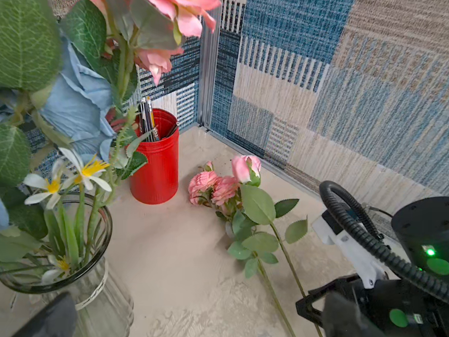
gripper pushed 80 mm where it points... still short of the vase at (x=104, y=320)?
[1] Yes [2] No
1

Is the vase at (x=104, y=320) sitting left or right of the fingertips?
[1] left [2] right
1

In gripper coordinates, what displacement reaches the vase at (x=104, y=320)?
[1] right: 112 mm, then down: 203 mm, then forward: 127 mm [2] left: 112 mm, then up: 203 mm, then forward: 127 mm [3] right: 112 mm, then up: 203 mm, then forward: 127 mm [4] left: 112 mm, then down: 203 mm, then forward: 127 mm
4

